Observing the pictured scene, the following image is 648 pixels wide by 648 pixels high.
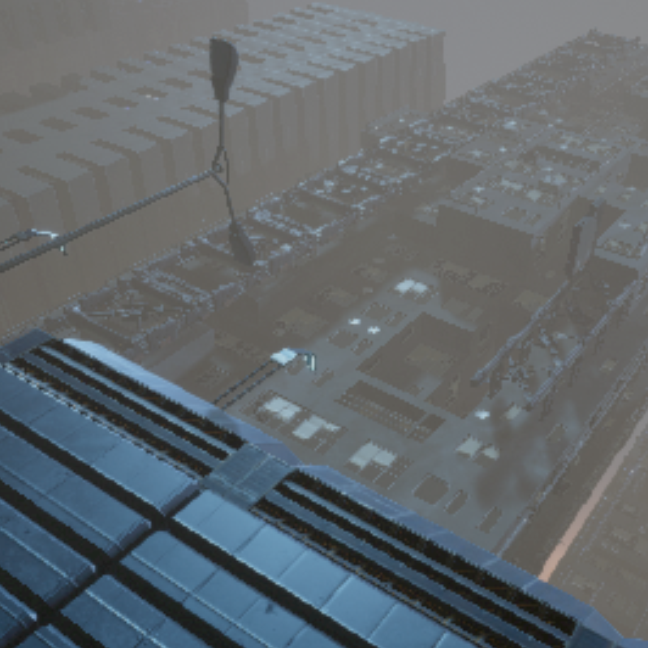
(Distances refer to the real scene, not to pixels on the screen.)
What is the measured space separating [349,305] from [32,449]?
29574 millimetres

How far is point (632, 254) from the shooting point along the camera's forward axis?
39.7m

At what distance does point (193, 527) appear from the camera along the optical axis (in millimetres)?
11142

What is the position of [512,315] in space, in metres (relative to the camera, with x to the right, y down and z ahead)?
(10.22, -0.39, 40.84)

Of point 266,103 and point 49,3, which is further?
point 49,3

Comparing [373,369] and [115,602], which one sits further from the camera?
[373,369]

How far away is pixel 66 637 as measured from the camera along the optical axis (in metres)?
9.89

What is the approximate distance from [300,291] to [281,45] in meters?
45.3

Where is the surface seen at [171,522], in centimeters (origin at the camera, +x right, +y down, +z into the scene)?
(-212, 287, 1128)

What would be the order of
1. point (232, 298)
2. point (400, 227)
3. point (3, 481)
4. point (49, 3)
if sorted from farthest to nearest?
point (49, 3) → point (400, 227) → point (232, 298) → point (3, 481)

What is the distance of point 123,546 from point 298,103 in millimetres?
63189

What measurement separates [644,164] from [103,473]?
51021 mm

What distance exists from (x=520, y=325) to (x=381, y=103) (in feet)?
147

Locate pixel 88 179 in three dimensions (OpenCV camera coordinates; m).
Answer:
(-15.37, -9.50, 55.07)

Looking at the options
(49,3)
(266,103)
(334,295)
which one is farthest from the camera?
(49,3)

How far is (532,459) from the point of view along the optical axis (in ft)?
104

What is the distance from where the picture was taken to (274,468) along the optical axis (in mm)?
12626

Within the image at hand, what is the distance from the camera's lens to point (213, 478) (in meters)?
12.5

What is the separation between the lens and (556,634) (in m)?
9.93

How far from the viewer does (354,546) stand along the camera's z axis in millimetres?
11274

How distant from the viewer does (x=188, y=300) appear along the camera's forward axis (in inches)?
1464

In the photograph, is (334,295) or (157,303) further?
(334,295)

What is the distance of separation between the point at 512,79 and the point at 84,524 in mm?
60725
